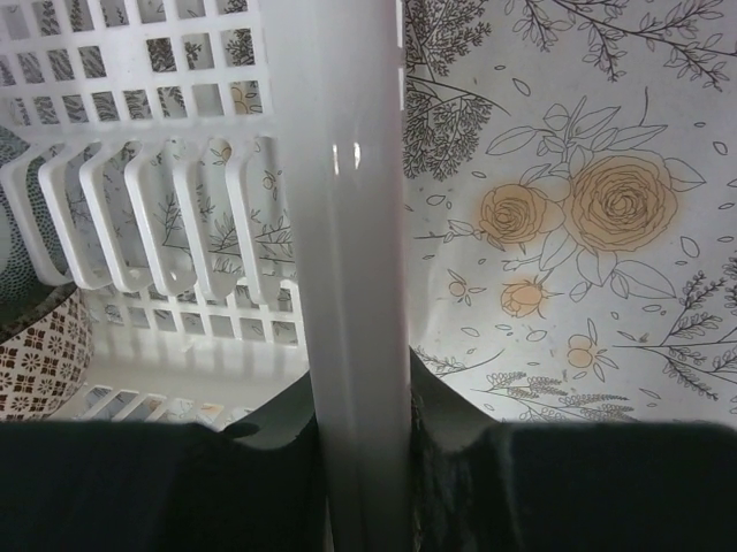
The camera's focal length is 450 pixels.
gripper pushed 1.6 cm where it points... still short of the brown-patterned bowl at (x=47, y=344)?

yep

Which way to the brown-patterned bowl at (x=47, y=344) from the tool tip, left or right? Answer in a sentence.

Horizontally, the brown-patterned bowl at (x=47, y=344) is offset from the gripper to the left.

